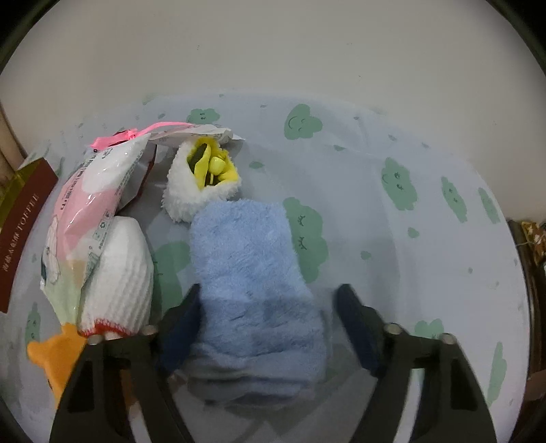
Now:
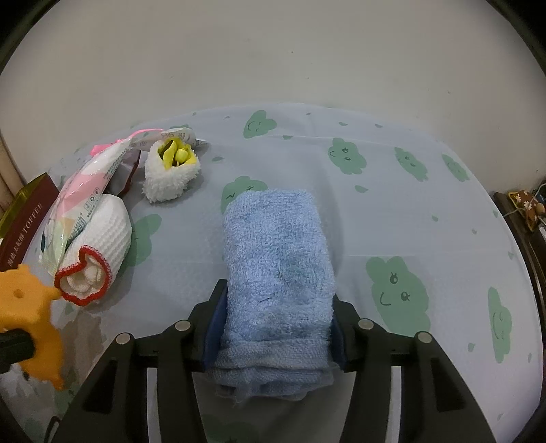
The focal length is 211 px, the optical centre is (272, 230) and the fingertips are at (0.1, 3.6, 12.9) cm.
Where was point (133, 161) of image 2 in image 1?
[149, 159]
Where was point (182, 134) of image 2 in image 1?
[218, 135]
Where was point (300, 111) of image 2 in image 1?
[348, 112]
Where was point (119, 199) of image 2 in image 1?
[134, 222]
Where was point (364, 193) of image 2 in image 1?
[416, 238]
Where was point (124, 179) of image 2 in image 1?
[137, 182]
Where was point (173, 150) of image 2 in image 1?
[206, 159]
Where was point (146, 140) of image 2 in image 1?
[168, 136]
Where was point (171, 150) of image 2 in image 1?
[205, 160]
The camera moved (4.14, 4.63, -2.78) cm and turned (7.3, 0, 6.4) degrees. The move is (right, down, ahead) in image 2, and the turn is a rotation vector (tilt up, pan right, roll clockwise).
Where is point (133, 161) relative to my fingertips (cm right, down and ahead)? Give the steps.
Match in image 1: (149, 159)
Lens distortion: too large to triangulate
Estimated depth ≈ 18.7 cm
Right of the camera ≈ -15.4 cm
Down from the camera ≈ -7.7 cm
Offset = (right, down, depth) - fingertips = (-15.4, -7.7, 18.7) - (0.1, 3.6, 12.9) = (-15.5, -11.3, 5.8) cm
Is that point where the fingertips would close? no
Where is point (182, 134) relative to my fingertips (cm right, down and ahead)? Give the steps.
Match in image 1: (218, 135)
Lens distortion: too large to triangulate
Estimated depth ≈ 17.3 cm
Right of the camera ≈ -8.7 cm
Down from the camera ≈ -9.3 cm
Offset = (right, down, depth) - fingertips = (-8.7, -9.3, 17.3) - (0.1, 3.6, 12.9) = (-8.8, -12.9, 4.4) cm
Is that point where the fingertips would close? no
